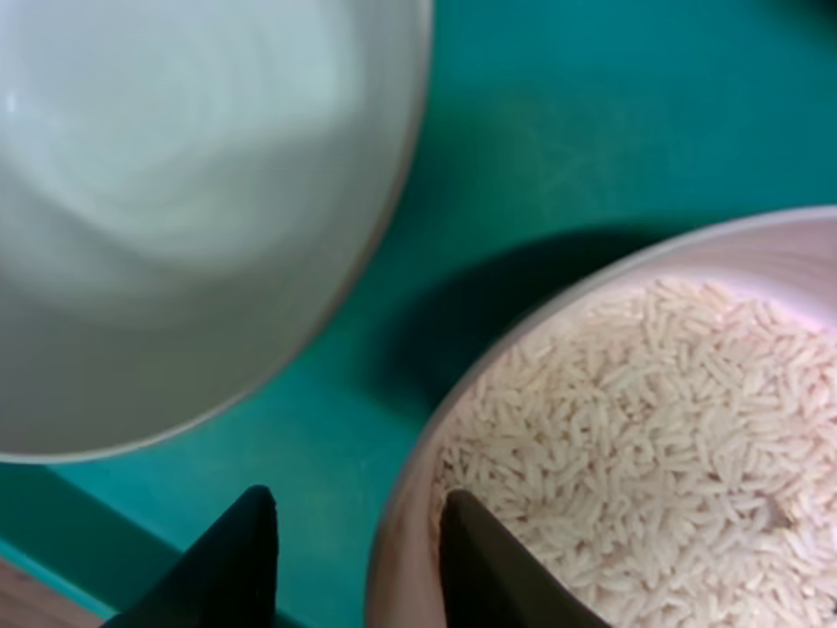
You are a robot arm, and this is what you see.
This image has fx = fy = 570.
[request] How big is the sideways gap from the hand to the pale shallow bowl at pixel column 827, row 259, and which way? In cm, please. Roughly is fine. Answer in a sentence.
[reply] That's 8 centimetres right.
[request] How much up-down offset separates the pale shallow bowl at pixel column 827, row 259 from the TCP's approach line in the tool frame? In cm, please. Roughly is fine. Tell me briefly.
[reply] Target offset 4 centimetres up.
